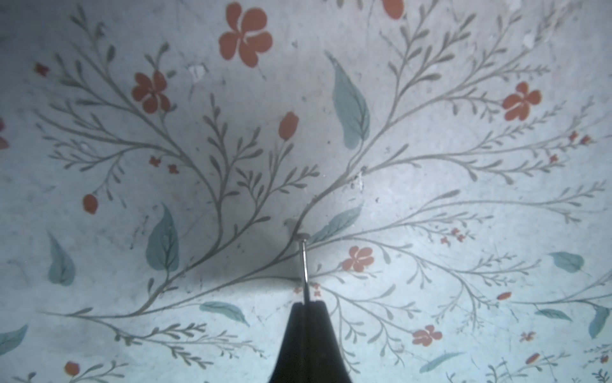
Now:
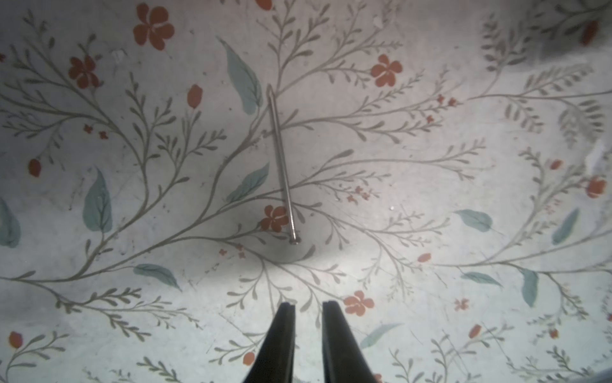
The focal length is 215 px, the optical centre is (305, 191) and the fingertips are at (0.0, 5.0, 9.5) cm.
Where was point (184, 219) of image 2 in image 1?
[260, 258]
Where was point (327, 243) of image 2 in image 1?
[409, 282]
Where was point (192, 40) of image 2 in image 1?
[294, 56]
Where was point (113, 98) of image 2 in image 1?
[188, 126]
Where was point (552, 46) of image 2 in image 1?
out of view
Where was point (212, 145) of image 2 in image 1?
[301, 183]
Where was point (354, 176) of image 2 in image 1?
[454, 218]
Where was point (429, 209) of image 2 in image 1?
[523, 251]
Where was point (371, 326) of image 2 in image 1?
[434, 354]
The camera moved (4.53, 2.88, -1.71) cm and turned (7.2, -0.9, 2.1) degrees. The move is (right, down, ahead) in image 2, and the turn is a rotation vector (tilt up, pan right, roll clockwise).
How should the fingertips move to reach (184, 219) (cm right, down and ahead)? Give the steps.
In image 1: (260, 258)
Lens distortion: small
Without the rotation = (260, 258) rotated by (-7.2, 0.9, -2.1) degrees = (264, 290)
Parallax in x = 264 - 184 = 80 px
Pixels from centre = 264 - 305 = -41 px
Depth = (focal length × move right - pixels from centre × move ahead) / parallax = (215 × 4.53 - (-41) × (-1.71)) / 80 = (973.95 - 70.11) / 80 = 903.84 / 80 = 11.3 cm
Right of the camera = (x - centre x) × depth / focal length = (184 - 305) × 11.3 / 215 = -6.4 cm
Down from the camera = (y - centre y) × depth / focal length = (219 - 191) × 11.3 / 215 = 1.5 cm
From the fingertips = (right, down, depth) - fingertips = (-6.4, 1.5, 11.3) - (0.0, 5.0, 9.5) = (-6.4, -3.5, 1.8) cm
Would closing now pinch that exact spot? no
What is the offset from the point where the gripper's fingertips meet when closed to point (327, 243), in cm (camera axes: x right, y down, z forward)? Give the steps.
In image 1: (409, 282)
Lens distortion: small
Without the rotation = (409, 282) rotated by (-7.2, 0.9, -2.1) degrees = (424, 312)
Parallax in x = 424 - 327 = 97 px
Pixels from centre = 424 - 305 = 119 px
Depth = (focal length × move right - pixels from centre × move ahead) / parallax = (215 × 4.53 - 119 × (-1.71)) / 97 = (973.95 - (-203.49)) / 97 = 1177.44 / 97 = 12.1 cm
Right of the camera ≈ 1.2 cm
Down from the camera ≈ 2.7 cm
From the fingertips = (right, down, depth) - fingertips = (1.2, 2.7, 12.1) - (0.0, 5.0, 9.5) = (1.2, -2.3, 2.6) cm
Would closing now pinch that exact spot? no
